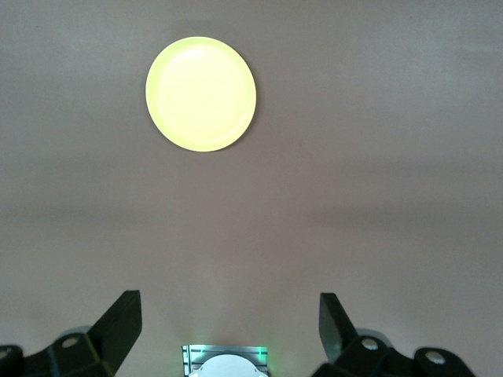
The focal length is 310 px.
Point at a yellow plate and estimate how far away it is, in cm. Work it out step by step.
Position in the image: (201, 93)
Endpoints: (201, 37), (201, 151)
Apparent span = 151 − 37 = 114 px
True span ≈ 18.8 cm
Distance = focal length × true span ÷ apparent span = 310 × 18.8 ÷ 114 = 51.1 cm
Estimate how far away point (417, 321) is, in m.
0.66
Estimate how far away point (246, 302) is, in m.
0.66
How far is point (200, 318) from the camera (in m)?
0.67
